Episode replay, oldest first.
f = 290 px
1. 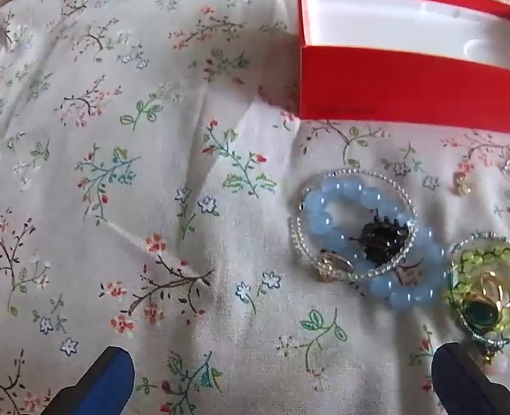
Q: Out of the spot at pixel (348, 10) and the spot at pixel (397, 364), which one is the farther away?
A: spot at pixel (348, 10)
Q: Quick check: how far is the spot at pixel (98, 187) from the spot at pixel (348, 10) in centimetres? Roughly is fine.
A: 20
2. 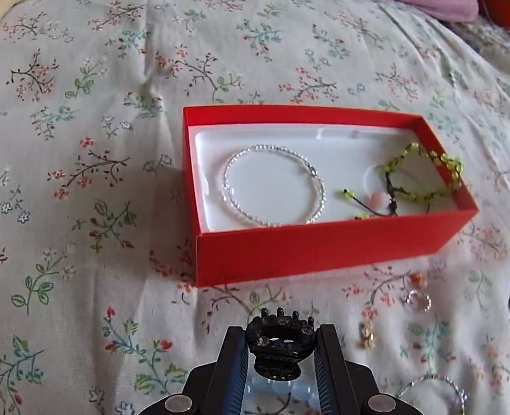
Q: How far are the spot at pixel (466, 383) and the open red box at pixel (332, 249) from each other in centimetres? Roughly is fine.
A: 13
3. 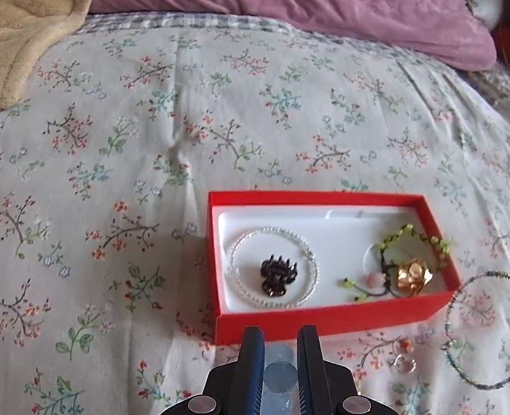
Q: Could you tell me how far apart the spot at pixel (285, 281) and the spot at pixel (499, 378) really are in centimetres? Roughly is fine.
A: 22
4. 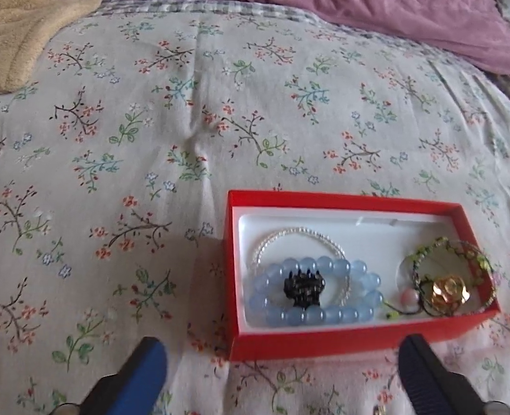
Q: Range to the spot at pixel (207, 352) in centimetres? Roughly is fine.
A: 20
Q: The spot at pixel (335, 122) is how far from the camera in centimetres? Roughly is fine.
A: 34
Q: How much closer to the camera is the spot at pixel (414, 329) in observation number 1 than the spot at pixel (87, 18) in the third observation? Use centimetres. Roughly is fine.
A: 35
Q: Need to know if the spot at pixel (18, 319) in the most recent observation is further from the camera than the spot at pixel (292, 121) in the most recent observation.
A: No.
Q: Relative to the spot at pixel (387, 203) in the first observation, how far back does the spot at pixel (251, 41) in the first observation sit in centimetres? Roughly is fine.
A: 7
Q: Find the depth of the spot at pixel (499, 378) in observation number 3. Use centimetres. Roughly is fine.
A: 22
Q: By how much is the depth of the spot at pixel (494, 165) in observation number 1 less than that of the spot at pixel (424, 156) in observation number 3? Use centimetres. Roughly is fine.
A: 21
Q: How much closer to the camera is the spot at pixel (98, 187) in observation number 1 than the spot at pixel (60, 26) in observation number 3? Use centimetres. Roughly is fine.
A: 20
